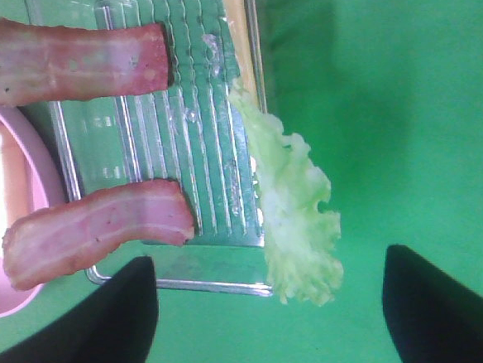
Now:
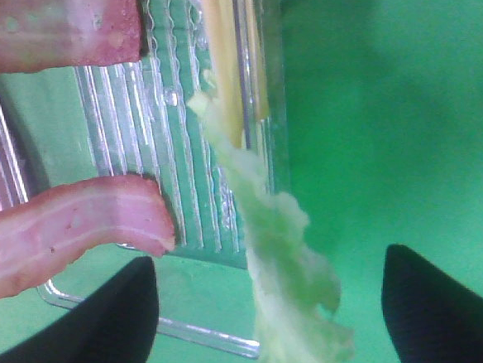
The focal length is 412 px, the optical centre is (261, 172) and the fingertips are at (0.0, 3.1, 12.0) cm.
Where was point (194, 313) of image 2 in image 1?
[218, 276]
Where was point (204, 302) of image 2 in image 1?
[223, 270]
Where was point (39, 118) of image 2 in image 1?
[81, 141]
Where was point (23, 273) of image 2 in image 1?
[77, 256]
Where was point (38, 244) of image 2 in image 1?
[88, 234]
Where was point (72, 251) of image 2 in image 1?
[111, 242]
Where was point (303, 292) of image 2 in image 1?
[308, 199]
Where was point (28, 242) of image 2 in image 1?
[81, 231]
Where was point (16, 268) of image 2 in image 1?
[72, 252]
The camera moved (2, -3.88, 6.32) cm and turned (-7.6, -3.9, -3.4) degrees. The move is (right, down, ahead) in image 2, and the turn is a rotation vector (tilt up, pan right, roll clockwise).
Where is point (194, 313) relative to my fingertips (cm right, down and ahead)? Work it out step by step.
Match in image 1: (218, 276)
Lens distortion: small
With the camera's turn undone = (218, 276) rotated by (7.6, 3.9, 3.4) degrees = (243, 217)
Disparity in y = 217 - 313 = -96 px
Pixels from centre = 217 - 172 = 45 px
Depth = (focal length * move down - pixels from centre * move ahead) / disparity = (412 * (-3.88) - 45 * 6.32) / (-96) = (-1598.56 - 284.4) / (-96) = -1882.96 / (-96) = 19.6 cm
Right of the camera = (x - centre x) * depth / focal length = (194 - 261) * 19.6 / 412 = -3.2 cm
Down from the camera = (y - centre y) * depth / focal length = (313 - 172) * 19.6 / 412 = 6.7 cm
From the fingertips = (right, down, depth) - fingertips = (-3.2, 6.7, 19.6) - (0.0, 3.1, 12.0) = (-3.2, 3.6, 7.6) cm
Would the fingertips close on that exact spot? no
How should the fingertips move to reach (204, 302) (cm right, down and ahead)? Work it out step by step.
Match in image 1: (223, 270)
Lens distortion: small
With the camera's turn undone = (223, 270) rotated by (7.6, 3.9, 3.4) degrees = (248, 212)
Disparity in y = 212 - 302 = -90 px
Pixels from centre = 212 - 172 = 40 px
Depth = (focal length * move down - pixels from centre * move ahead) / disparity = (412 * (-3.88) - 40 * 6.32) / (-90) = (-1598.56 - 252.8) / (-90) = -1851.36 / (-90) = 20.6 cm
Right of the camera = (x - centre x) * depth / focal length = (204 - 261) * 20.6 / 412 = -2.9 cm
Down from the camera = (y - centre y) * depth / focal length = (302 - 172) * 20.6 / 412 = 6.5 cm
From the fingertips = (right, down, depth) - fingertips = (-2.9, 6.5, 20.6) - (0.0, 3.1, 12.0) = (-2.9, 3.4, 8.6) cm
Would the fingertips close on that exact spot? no
